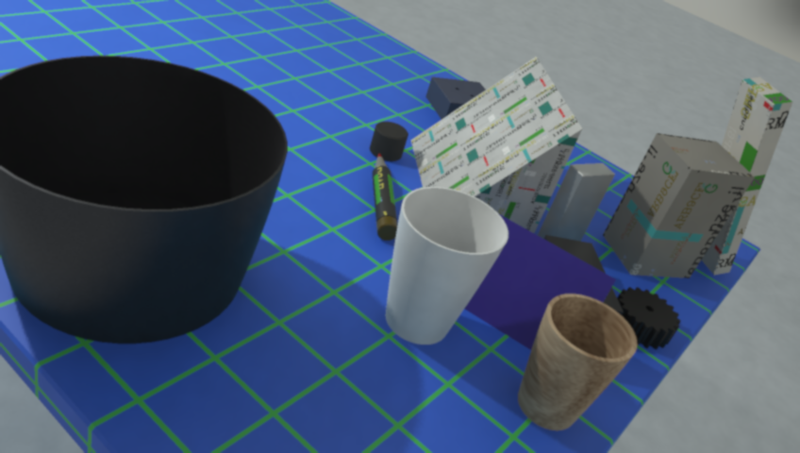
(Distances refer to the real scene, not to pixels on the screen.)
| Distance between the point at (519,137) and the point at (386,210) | 141 millimetres |
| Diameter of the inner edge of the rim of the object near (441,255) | 71 millimetres |
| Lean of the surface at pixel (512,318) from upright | 27° |
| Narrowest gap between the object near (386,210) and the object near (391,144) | 5 millimetres |
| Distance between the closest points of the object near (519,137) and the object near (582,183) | 6 millimetres |
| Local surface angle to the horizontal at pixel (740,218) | 90° |
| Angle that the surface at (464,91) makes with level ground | 0° |
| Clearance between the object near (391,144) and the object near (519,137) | 15 millimetres |
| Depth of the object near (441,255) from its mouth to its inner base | 93 millimetres |
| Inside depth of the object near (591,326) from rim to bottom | 75 millimetres |
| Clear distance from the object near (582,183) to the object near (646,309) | 78 millimetres |
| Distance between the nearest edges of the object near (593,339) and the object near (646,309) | 97 millimetres |
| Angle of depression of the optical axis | 34° |
